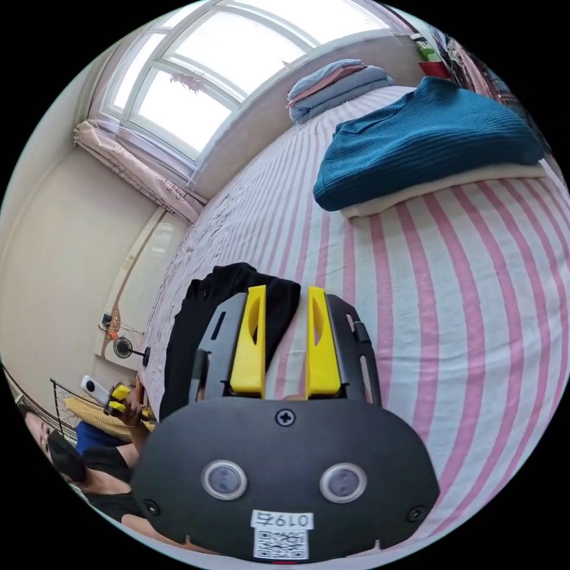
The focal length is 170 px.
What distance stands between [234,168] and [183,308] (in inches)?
68.68

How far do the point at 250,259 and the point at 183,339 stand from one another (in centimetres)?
42.8

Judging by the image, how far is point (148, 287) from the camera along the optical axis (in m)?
1.65

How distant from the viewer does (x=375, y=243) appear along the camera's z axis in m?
0.19

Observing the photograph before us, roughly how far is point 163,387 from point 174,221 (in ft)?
7.52

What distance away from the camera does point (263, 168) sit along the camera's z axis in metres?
0.79

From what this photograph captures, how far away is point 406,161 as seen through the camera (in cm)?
12.8

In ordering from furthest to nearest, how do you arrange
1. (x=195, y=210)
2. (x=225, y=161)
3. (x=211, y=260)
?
(x=195, y=210), (x=225, y=161), (x=211, y=260)

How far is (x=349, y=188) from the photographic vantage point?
183 mm

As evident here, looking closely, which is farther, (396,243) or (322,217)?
(322,217)

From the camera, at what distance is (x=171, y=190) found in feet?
5.46

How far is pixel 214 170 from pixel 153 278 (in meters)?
1.54

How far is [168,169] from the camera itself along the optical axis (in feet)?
5.11

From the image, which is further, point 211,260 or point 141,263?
point 141,263

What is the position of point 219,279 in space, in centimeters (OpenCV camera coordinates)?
(-19.6, -2.7, 45.6)

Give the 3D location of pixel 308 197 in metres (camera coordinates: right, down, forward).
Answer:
(0.047, -0.206, 0.340)

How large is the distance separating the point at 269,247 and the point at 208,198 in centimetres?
233.2

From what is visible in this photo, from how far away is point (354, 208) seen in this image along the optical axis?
214 mm

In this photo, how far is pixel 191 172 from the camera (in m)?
1.71

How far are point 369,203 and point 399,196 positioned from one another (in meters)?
0.04

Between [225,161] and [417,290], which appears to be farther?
[225,161]

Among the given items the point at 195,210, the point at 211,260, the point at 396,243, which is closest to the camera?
the point at 396,243

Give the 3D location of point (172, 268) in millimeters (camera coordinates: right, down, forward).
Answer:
(-1363, -253, 1695)
